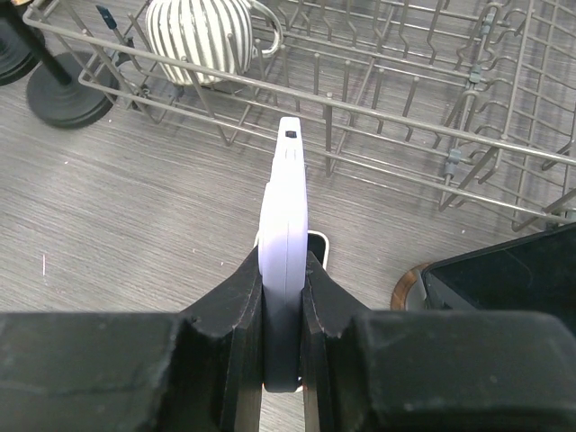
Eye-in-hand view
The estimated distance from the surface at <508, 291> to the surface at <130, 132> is 0.421 metres.
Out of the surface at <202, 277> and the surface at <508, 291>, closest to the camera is the surface at <508, 291>.
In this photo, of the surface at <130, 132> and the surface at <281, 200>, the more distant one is the surface at <130, 132>.
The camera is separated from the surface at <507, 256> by 0.237 metres.
